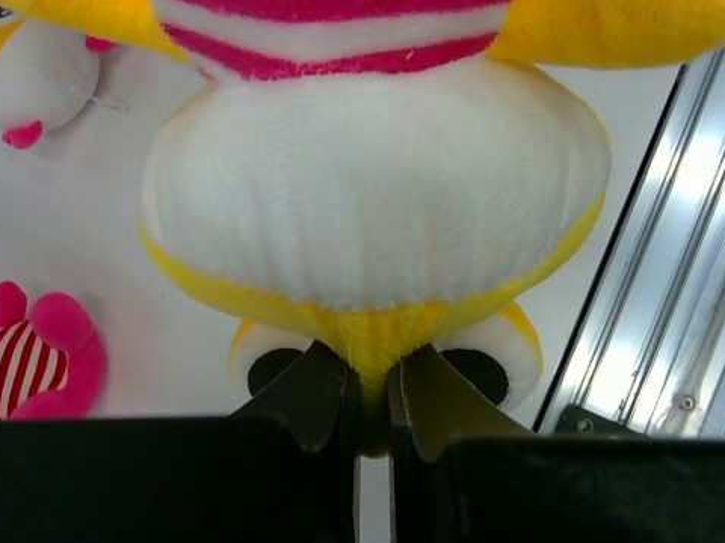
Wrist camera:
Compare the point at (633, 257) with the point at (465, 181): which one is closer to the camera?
the point at (465, 181)
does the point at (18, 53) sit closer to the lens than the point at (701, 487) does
no
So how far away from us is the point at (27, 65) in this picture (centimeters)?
45.3 cm
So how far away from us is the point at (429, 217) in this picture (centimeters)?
9.3 cm
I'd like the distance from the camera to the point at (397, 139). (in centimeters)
9.0 cm
